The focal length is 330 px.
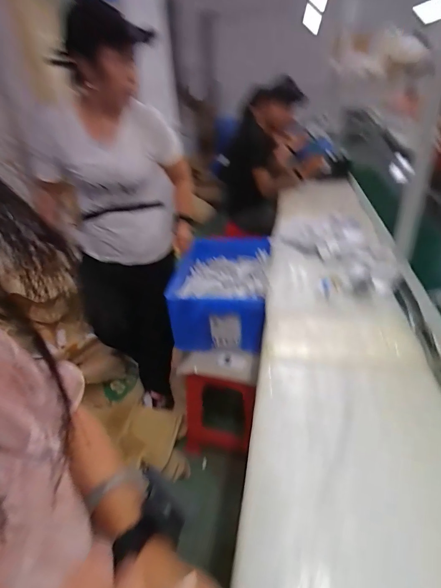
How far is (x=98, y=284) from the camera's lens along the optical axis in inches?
50.87

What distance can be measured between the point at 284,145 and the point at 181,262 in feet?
5.771

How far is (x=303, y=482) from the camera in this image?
0.542 meters

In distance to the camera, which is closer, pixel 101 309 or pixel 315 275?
pixel 315 275

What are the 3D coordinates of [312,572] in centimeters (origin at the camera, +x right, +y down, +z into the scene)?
(12.9, 39.3, 46.9)

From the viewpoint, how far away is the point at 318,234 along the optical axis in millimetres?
1259

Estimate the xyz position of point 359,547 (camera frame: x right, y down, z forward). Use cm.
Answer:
(20.0, 36.5, 47.8)

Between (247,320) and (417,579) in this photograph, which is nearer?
(417,579)

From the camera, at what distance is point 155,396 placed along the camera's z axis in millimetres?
1530

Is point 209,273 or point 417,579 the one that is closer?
point 417,579

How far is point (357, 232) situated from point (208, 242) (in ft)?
2.169

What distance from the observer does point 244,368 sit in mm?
1129

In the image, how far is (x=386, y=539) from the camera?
1.557 feet

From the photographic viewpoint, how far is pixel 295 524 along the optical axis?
51.3cm

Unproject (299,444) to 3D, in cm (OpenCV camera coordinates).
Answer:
(13.4, 25.8, 56.9)

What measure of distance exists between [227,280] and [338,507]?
3.147 ft

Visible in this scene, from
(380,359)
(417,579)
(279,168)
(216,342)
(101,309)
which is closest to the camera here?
(417,579)

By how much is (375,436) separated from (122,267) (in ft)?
3.261

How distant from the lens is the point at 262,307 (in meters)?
1.051

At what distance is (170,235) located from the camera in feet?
4.178

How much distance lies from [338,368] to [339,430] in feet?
0.549

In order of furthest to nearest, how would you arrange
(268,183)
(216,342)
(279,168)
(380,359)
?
1. (279,168)
2. (268,183)
3. (216,342)
4. (380,359)

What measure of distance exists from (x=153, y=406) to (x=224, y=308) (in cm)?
65.2
